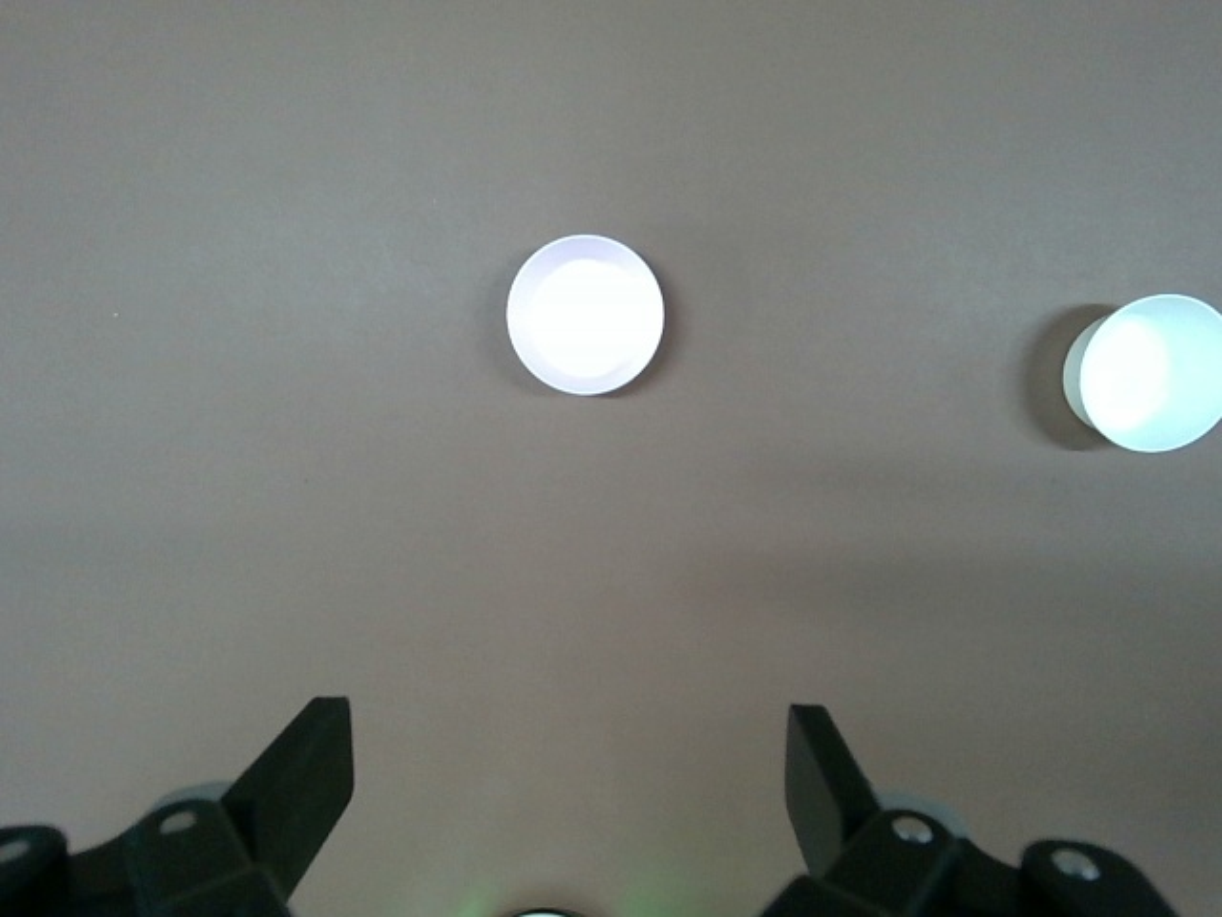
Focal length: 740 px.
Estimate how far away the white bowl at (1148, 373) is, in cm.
56.6
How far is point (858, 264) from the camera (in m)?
0.595
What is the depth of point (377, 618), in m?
0.647
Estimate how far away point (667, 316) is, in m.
0.605
